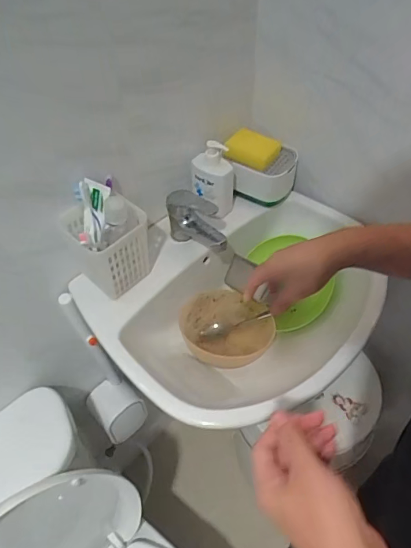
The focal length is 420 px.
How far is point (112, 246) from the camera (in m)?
0.611
